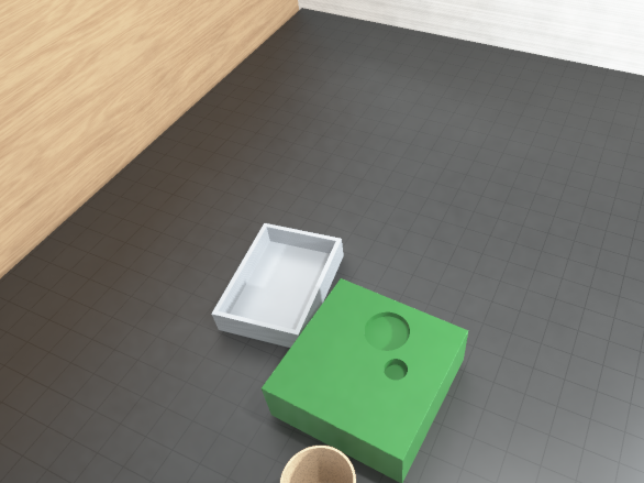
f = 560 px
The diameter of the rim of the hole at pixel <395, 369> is 24 mm.
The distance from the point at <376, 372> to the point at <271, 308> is 181 mm.
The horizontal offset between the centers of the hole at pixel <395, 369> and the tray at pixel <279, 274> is 198 mm.
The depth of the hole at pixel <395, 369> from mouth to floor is 12 mm.
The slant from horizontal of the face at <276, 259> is 0 deg.
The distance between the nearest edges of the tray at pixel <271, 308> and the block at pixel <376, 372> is 14 mm.
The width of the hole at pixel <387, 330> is 48 mm.
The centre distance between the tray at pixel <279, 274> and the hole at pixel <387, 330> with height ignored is 162 mm.
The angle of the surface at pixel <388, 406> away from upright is 90 deg.
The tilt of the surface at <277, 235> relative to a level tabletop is 89 deg.
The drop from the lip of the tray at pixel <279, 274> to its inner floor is 28 mm.
